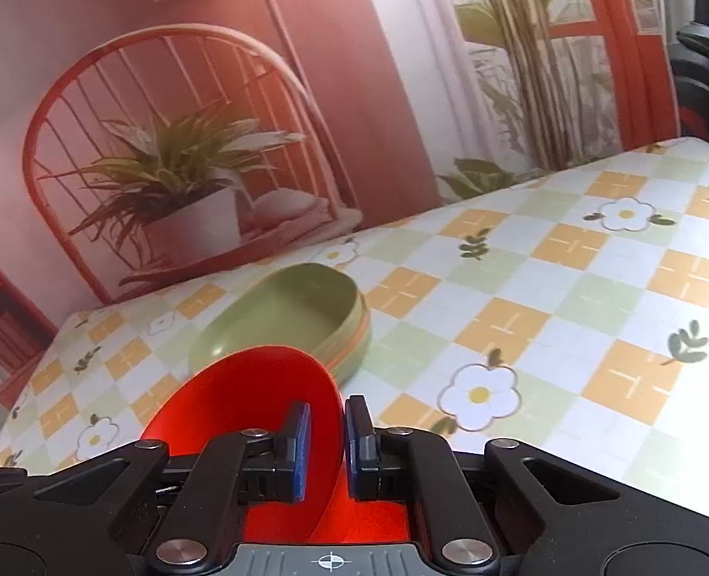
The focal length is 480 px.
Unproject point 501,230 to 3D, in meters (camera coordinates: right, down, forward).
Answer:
(0.142, -0.056, 0.454)

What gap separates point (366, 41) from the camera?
0.529 m

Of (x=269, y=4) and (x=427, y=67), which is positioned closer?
(x=269, y=4)

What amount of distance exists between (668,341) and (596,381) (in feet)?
0.208

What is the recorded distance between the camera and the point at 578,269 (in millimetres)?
374

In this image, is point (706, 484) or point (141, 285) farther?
point (141, 285)

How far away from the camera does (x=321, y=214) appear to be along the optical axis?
2.187 ft

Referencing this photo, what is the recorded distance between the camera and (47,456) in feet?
1.398

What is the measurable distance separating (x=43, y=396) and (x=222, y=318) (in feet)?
1.018

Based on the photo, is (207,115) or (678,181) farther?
(207,115)

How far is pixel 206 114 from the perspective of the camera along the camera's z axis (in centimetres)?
55.6

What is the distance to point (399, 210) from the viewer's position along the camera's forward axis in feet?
2.205

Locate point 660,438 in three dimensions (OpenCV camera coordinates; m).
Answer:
(0.186, 0.089, 0.241)

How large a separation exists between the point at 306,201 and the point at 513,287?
0.351m

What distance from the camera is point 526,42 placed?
1.758ft

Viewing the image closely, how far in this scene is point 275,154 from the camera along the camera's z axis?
1.992 feet

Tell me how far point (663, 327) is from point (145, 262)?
0.660 meters
